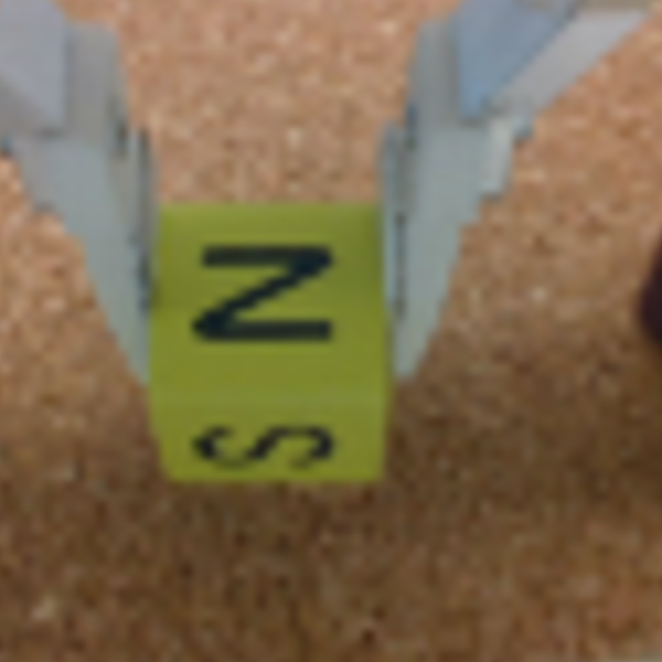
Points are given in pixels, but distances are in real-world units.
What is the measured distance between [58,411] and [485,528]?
0.281 ft

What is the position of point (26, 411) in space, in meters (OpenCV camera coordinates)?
(-0.060, 0.016, 0.221)

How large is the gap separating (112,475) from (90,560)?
1.7 centimetres

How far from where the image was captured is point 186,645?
196mm

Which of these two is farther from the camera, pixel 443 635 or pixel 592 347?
pixel 592 347

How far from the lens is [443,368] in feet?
0.732

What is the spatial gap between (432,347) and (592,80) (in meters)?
0.082

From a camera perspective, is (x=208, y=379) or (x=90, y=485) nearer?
(x=208, y=379)

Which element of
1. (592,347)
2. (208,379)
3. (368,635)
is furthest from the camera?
(592,347)

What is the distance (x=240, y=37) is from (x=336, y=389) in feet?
0.424

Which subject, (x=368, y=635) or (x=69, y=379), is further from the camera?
(x=69, y=379)

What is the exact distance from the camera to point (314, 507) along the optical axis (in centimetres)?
20.8

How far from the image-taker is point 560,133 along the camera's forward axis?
254mm

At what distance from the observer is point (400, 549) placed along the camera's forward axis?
0.203 meters

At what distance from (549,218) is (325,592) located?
0.311 feet

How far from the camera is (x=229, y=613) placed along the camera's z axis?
0.651 ft

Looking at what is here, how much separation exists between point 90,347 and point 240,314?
6.2 centimetres

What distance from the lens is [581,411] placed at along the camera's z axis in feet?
0.712

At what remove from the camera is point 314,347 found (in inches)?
6.94

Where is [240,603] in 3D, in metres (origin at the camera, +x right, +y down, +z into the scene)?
(-0.016, 0.048, 0.199)

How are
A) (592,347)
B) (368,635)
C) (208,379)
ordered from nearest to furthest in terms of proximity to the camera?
1. (208,379)
2. (368,635)
3. (592,347)

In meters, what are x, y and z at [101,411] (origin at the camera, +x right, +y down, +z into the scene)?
(-0.045, 0.016, 0.220)

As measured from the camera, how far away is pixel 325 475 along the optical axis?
0.204m
